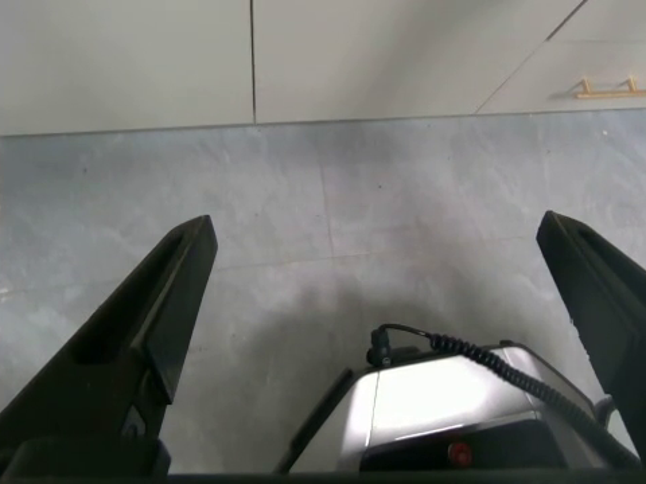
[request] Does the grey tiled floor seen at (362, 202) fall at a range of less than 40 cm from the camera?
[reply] no
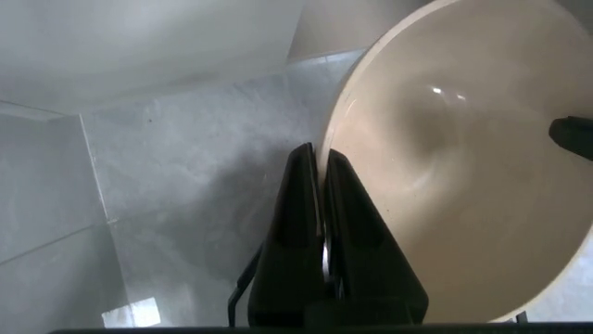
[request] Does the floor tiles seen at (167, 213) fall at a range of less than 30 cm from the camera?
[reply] no
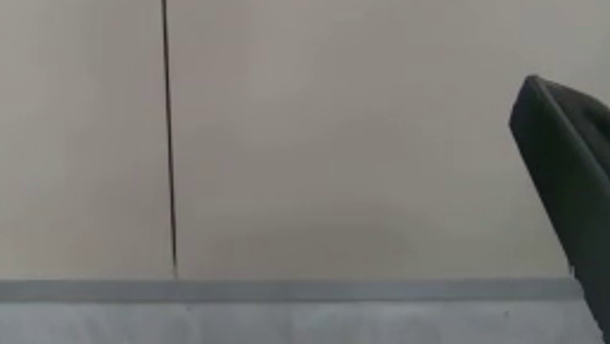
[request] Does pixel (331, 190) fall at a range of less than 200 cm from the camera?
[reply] yes
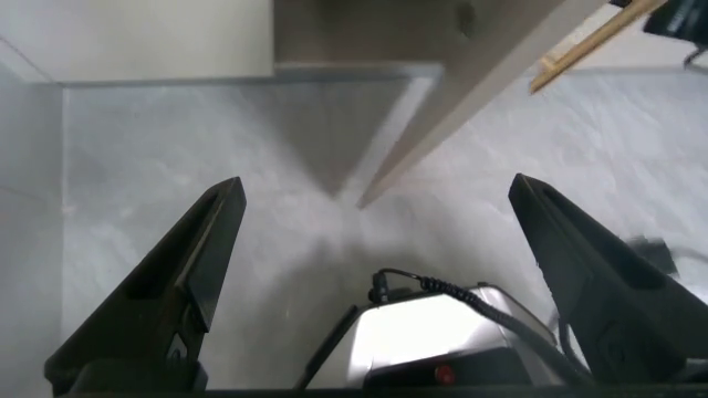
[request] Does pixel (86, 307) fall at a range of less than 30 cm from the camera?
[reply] no
